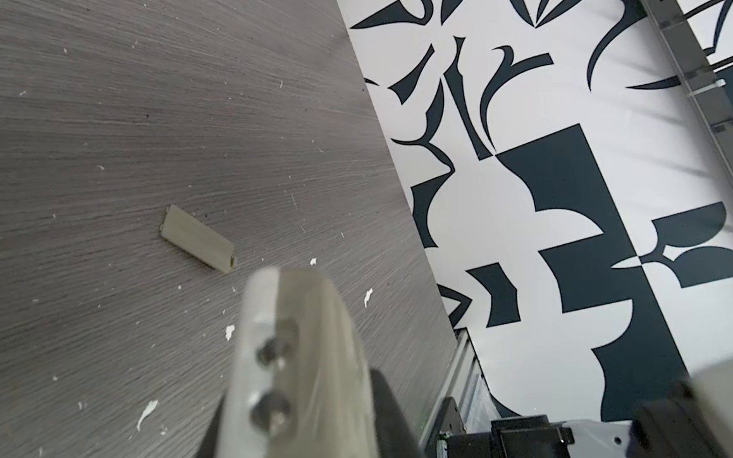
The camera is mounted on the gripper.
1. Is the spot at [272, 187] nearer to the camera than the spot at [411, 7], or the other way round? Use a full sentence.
The nearer to the camera, of the spot at [411, 7] and the spot at [272, 187], is the spot at [272, 187].
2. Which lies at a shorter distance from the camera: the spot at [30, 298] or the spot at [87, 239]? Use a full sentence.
Between the spot at [30, 298] and the spot at [87, 239], the one closer to the camera is the spot at [30, 298].
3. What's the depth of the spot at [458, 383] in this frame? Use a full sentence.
The range from the camera to the spot at [458, 383] is 0.701 meters.
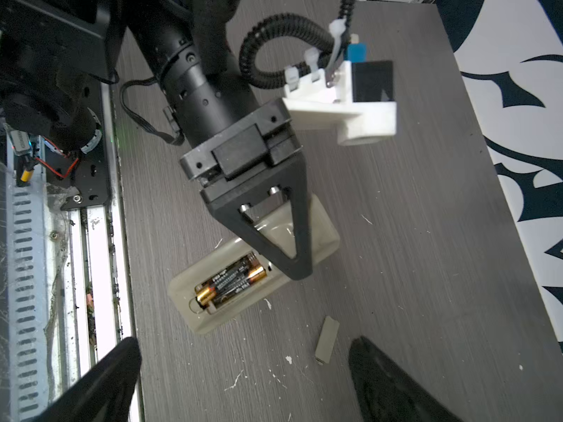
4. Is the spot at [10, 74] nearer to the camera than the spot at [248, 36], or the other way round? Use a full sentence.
The nearer to the camera, of the spot at [248, 36] and the spot at [10, 74], is the spot at [248, 36].
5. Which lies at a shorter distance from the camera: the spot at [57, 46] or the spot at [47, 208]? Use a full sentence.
Between the spot at [57, 46] and the spot at [47, 208], the one closer to the camera is the spot at [57, 46].
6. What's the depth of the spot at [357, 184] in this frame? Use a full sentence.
The range from the camera to the spot at [357, 184] is 0.437 meters.
